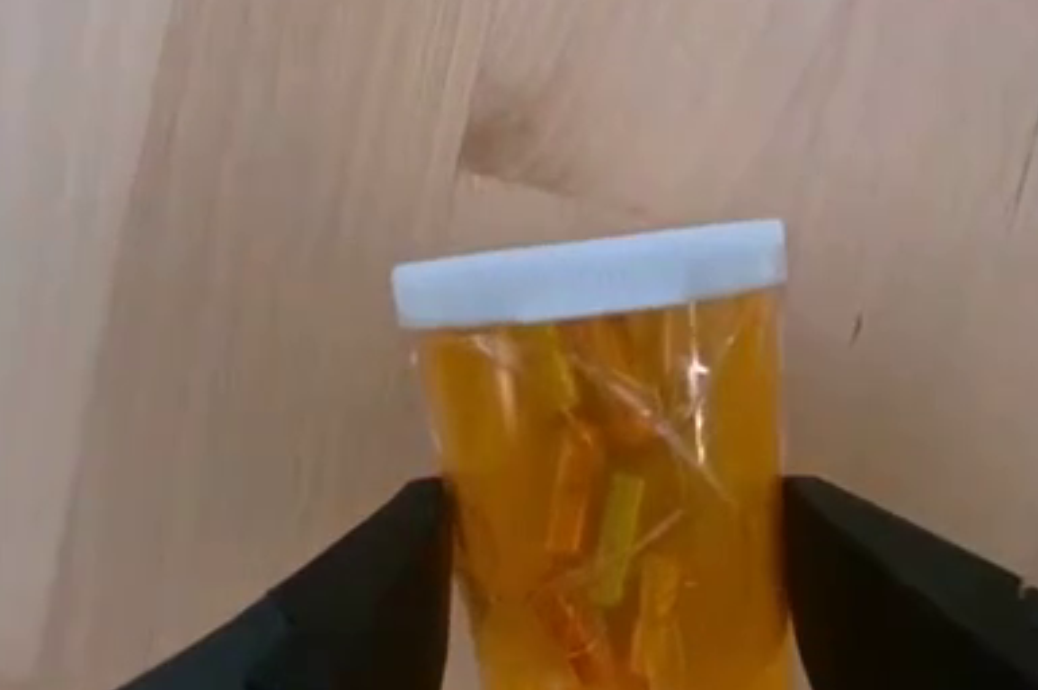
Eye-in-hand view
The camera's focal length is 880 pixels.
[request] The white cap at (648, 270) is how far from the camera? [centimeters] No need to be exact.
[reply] 9 centimeters
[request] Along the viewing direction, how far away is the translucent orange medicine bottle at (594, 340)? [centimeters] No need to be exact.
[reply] 9 centimeters
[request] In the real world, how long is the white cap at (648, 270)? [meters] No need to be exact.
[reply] 0.04 meters
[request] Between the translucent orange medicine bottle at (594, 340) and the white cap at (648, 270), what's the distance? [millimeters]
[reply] 9 millimeters
